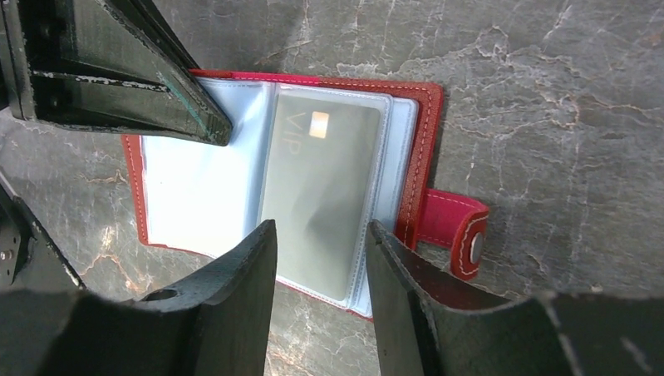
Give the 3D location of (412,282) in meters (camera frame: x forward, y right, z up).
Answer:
(0.084, 0.019, -0.022)

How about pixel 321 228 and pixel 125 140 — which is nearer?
pixel 321 228

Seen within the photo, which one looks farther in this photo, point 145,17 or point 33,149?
point 33,149

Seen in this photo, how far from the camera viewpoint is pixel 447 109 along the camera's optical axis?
141 millimetres

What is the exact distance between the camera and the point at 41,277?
33.6 cm

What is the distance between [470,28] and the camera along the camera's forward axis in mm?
135

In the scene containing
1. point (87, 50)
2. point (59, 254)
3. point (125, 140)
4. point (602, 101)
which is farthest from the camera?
point (59, 254)

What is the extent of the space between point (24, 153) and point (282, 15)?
13.20 inches

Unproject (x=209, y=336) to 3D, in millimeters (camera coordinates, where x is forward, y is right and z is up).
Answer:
(61, -21, -26)

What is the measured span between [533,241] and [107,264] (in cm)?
29.4

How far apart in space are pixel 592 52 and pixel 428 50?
2.15 inches

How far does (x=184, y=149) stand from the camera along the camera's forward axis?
0.609 feet

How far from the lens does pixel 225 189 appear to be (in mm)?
181

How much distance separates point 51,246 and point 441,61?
37.3 cm

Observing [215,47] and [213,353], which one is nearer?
[213,353]

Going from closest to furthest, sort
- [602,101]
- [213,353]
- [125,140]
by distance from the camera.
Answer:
[213,353] < [602,101] < [125,140]

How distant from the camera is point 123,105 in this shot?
0.525 ft

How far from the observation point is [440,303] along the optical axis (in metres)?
0.065

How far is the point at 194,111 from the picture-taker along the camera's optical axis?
0.539ft

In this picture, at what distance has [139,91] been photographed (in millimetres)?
157

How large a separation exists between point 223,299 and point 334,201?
94 mm

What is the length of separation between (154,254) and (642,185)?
26.1 cm

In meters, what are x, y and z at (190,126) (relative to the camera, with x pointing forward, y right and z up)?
(0.168, -0.067, 0.029)
